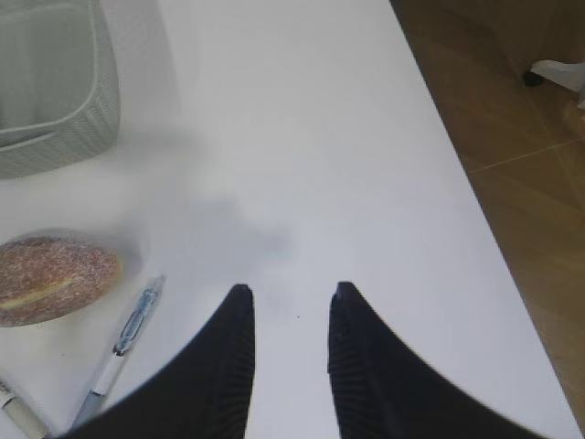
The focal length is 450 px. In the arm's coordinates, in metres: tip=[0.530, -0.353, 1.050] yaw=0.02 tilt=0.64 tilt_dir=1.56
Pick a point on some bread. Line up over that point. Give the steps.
Bread: pixel (51, 276)
Spot straight below the gripper: (278, 297)
Offset right in the image ≈ -0.164 m
Offset up in the image ≈ 0.017 m
Image right, in the arm's axes = (cos(yaw), sin(yaw)) = (cos(0.02), sin(0.02)) = (1.000, 0.020)
Image up, in the arm's axes = (-sin(yaw), cos(yaw)) = (-0.020, 1.000)
Move = offset right * image right + offset up * image up = -0.164 * (1.000, 0.020) + 0.017 * (-0.020, 1.000) = (-0.164, 0.014) m
New position = tip + move = (0.530, -0.353) + (-0.164, 0.014) = (0.366, -0.339) m
Distance to move = sqrt((-0.164)^2 + 0.014^2) = 0.165 m
Lined up before moving (within 0.02 m)? 0.165 >= 0.02, so no
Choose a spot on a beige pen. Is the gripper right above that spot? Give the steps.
Beige pen: pixel (19, 412)
Spot straight below the gripper: (278, 297)
Offset right in the image ≈ -0.196 m
Offset up in the image ≈ -0.082 m
Image right, in the arm's axes = (cos(yaw), sin(yaw)) = (cos(0.02), sin(0.02)) = (1.000, 0.020)
Image up, in the arm's axes = (-sin(yaw), cos(yaw)) = (-0.020, 1.000)
Move = offset right * image right + offset up * image up = -0.196 * (1.000, 0.020) + (-0.082) * (-0.020, 1.000) = (-0.194, -0.086) m
New position = tip + move = (0.530, -0.353) + (-0.194, -0.086) = (0.336, -0.439) m
Distance to move = sqrt((-0.194)^2 + (-0.086)^2) = 0.212 m
Lined up (within 0.02 m)? 0.212 >= 0.02, so no
